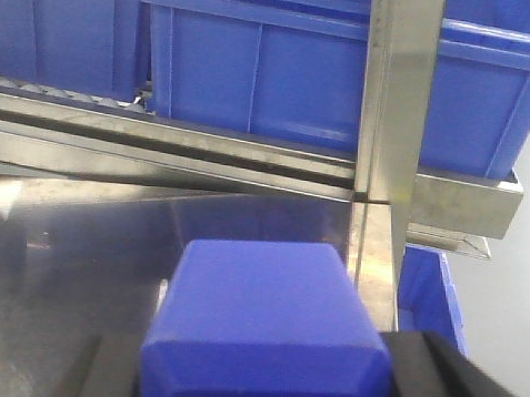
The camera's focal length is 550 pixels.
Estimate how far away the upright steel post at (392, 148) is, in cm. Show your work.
Actual size ≈ 6.6 cm
Edges: (358, 143), (419, 152)
Size in the image = √((419 - 358)² + (152 - 143)²) = 62 px
Distance from the camera = focal length × actual size / size in the image = 550 × 6.6 / 62 = 58.5 cm
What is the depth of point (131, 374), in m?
0.101
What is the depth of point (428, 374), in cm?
10.5
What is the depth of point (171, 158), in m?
0.657
